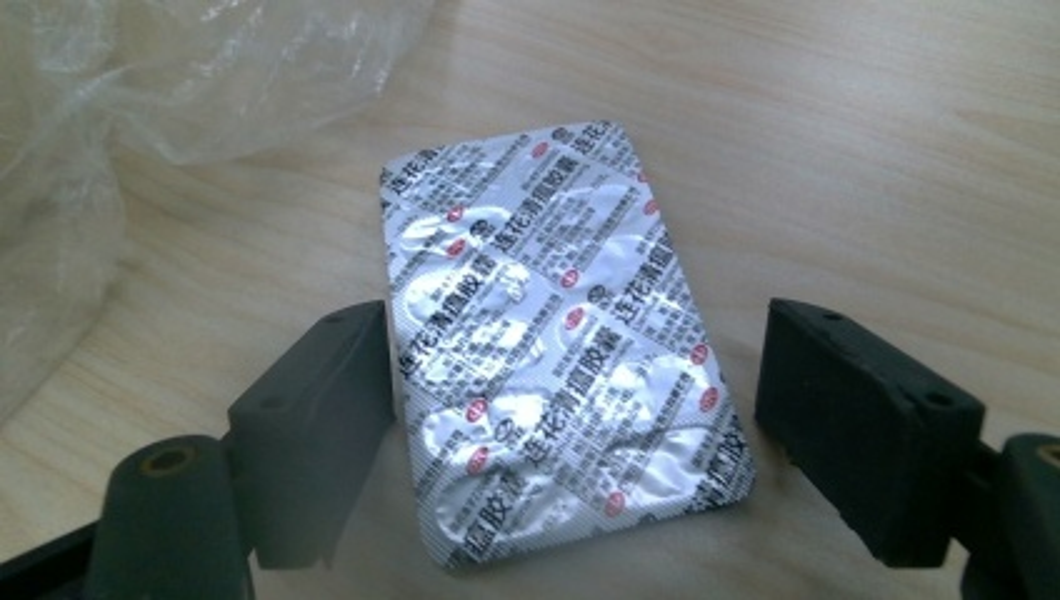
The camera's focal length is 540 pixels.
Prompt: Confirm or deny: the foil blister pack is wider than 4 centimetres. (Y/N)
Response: Y

